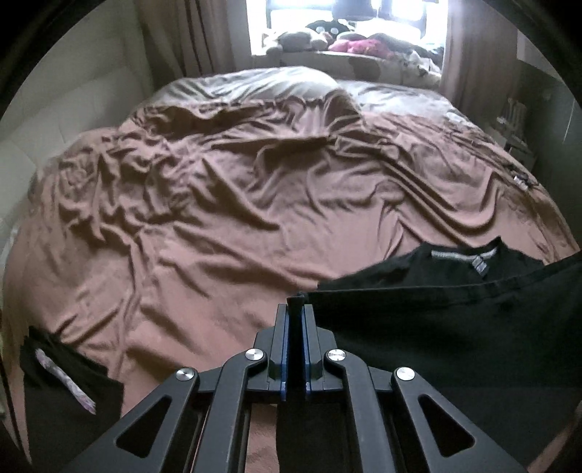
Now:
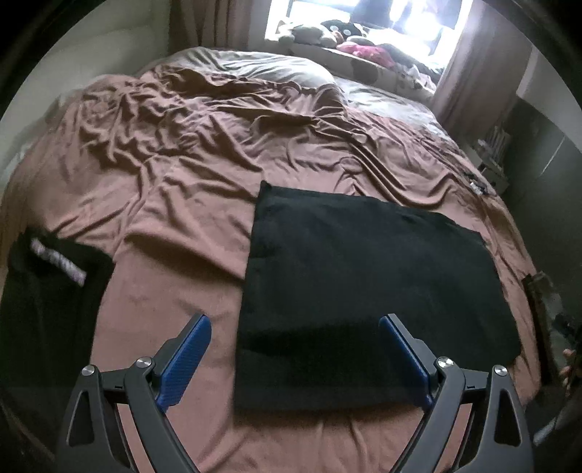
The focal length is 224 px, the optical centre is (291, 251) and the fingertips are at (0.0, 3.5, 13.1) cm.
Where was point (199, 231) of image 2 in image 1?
[208, 343]
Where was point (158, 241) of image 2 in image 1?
[160, 358]
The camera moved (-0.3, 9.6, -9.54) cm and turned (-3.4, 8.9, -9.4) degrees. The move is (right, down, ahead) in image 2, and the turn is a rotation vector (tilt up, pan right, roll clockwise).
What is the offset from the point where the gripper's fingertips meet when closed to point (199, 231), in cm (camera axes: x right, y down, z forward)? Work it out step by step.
Same point in image 1: (208, 343)
Lens distortion: too large to triangulate
Depth by eye ~ 29.6 cm
Right of the camera ~ -13.0 cm
Down from the camera ~ -2.8 cm
Offset = (right, down, depth) - fingertips = (-13.0, -2.8, 29.6) - (0.0, 3.5, 13.1) = (-13.0, -6.3, 16.5) cm
Between the fingers? no
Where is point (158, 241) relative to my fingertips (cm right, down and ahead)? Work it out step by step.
Same point in image 1: (160, 358)
Lens distortion: too large to triangulate
Depth by eye ~ 27.0 cm
Right of the camera ~ -18.3 cm
Down from the camera ~ -1.4 cm
Offset = (right, down, depth) - fingertips = (-18.3, -1.4, 27.0) - (0.0, 3.5, 13.1) = (-18.3, -4.9, 13.9) cm
Between the fingers? no
